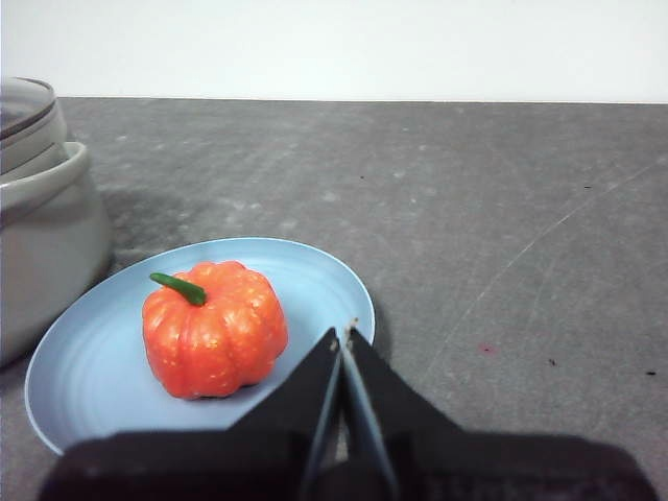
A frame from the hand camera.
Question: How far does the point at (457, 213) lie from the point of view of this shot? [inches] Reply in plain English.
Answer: The estimated depth of the point at (457, 213) from the camera is 17.0 in.

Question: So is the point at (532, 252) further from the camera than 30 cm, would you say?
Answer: Yes

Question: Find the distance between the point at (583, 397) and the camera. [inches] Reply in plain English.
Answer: The point at (583, 397) lies at roughly 10.1 in from the camera.

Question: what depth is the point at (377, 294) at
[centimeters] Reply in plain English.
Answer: In camera coordinates, the point at (377, 294) has a depth of 34.2 cm.

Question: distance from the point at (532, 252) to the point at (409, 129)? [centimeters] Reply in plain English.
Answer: The actual distance between the point at (532, 252) and the point at (409, 129) is close to 30.7 cm.

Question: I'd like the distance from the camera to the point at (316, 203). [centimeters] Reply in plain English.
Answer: The distance between the lens and the point at (316, 203) is 47.0 cm.

